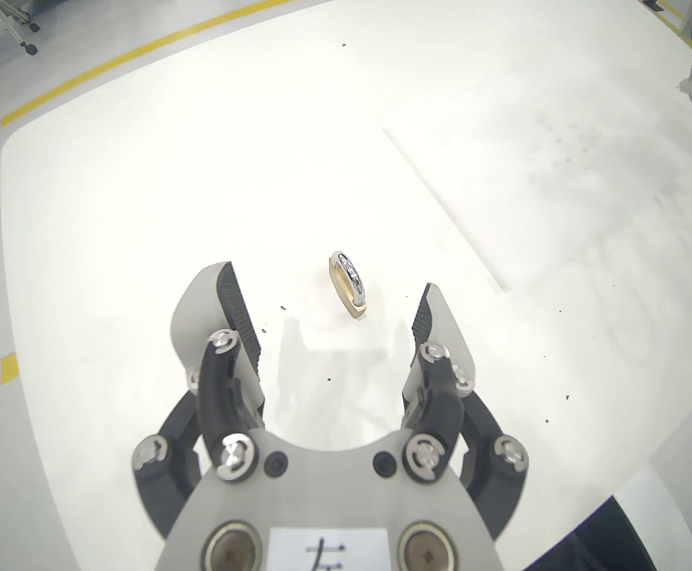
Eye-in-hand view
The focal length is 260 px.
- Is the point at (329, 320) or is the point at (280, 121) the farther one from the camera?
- I'd go with the point at (280, 121).
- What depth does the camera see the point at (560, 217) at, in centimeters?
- Around 23.1 cm.
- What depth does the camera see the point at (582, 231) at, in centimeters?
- Approximately 22.8 cm.
